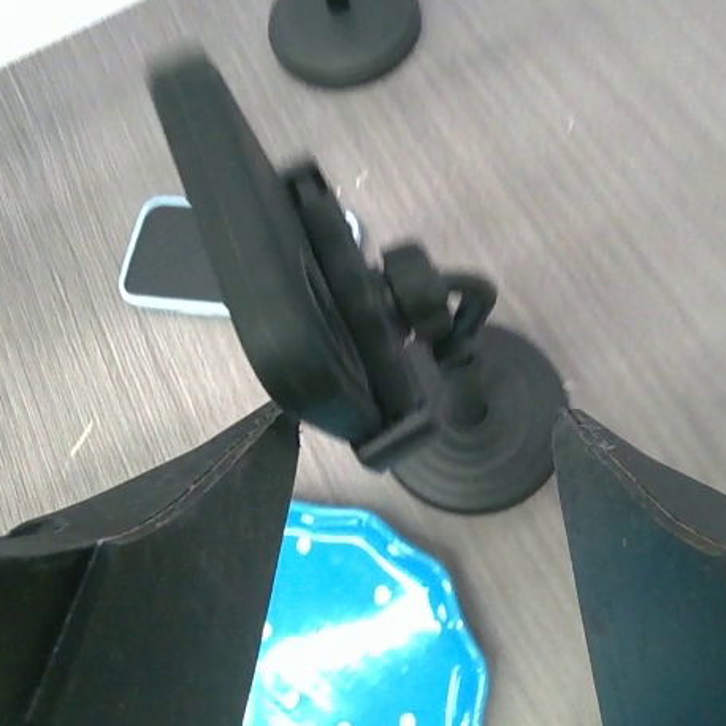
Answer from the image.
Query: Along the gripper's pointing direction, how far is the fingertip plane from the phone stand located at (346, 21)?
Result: 37.2 cm
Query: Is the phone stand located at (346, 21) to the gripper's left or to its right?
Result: left
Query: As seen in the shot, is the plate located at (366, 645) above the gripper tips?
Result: no
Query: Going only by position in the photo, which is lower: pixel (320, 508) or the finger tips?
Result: pixel (320, 508)
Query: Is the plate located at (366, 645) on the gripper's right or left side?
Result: left
